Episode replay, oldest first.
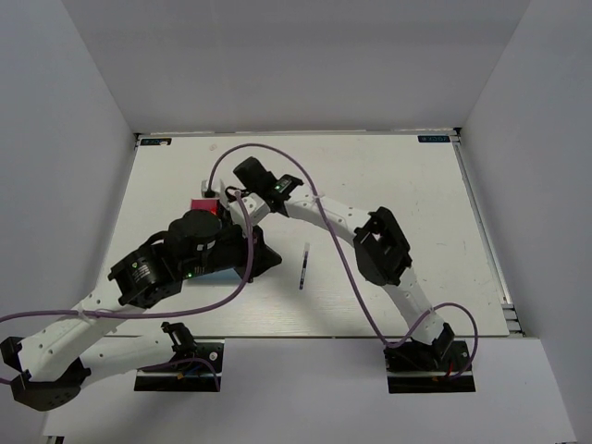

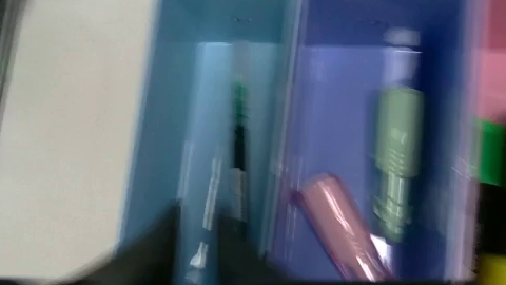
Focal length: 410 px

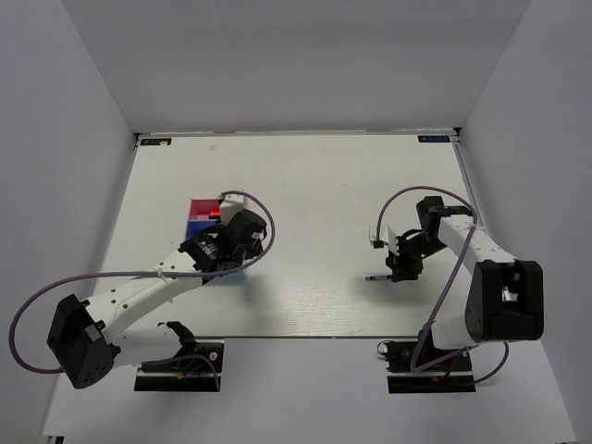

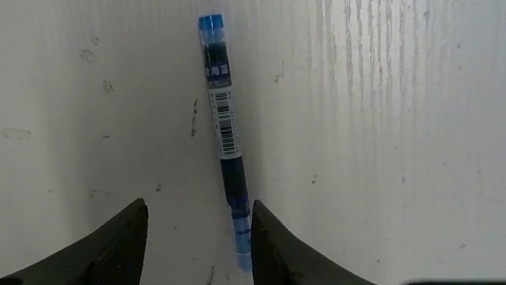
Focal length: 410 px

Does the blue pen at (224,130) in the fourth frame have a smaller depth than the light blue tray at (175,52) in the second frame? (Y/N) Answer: Y
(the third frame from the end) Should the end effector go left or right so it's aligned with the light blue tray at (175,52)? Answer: Left
